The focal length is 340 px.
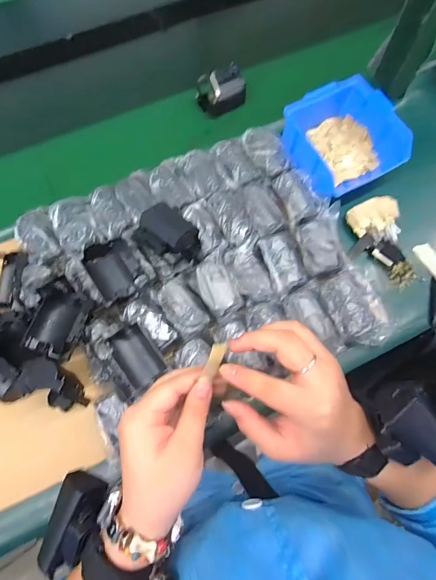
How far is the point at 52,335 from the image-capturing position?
354 millimetres

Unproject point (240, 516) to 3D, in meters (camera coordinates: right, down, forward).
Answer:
(0.019, 0.195, 0.289)

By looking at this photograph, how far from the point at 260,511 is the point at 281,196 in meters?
0.34

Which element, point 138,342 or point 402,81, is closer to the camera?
point 138,342

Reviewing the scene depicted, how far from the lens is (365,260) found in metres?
0.45

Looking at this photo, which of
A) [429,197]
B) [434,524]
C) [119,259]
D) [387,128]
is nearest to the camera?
[434,524]

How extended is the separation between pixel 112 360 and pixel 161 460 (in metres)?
0.14

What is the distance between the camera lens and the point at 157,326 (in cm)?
36.7

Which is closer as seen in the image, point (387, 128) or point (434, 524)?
point (434, 524)

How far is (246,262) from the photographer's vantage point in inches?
15.43

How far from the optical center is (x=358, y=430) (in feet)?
0.89

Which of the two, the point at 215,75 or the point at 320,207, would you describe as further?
the point at 215,75

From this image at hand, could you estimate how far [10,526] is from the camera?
342 mm

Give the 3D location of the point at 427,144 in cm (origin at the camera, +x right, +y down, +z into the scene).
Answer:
(35.5, -24.7, 56.9)

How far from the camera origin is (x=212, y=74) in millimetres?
493

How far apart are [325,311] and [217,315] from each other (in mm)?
122

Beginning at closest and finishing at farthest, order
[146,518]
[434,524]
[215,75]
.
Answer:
[146,518], [434,524], [215,75]

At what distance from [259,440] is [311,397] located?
2.12 inches

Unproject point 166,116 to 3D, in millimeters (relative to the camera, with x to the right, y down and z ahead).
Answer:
(-92, -309, 597)

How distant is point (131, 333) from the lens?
361mm

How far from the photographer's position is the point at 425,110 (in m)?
0.56

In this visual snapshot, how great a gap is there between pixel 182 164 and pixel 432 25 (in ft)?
1.17
